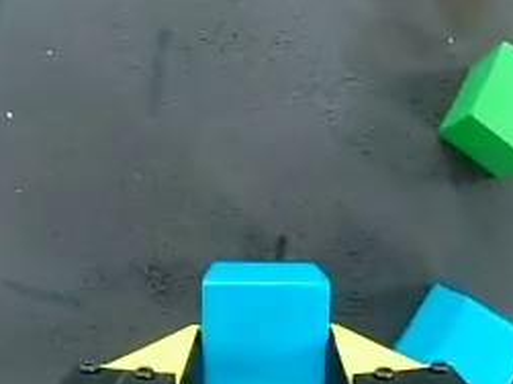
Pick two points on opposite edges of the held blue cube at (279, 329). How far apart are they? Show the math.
Physical size ≈ 3.0 cm
Edge pixels: (201, 329), (328, 329)
Size in pixels = 328 − 201 = 127 px
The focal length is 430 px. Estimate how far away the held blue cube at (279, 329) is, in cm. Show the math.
Depth = focal length × physical size ÷ size in pixels = 430 × 3.0 ÷ 127 = 10.2 cm
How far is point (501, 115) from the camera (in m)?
0.11
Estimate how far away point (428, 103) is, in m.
0.14
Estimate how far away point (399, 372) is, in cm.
7.8
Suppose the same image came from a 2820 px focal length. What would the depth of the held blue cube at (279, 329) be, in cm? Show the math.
Depth = focal length × physical size ÷ size in pixels = 2820 × 3.0 ÷ 127 = 66.6 cm
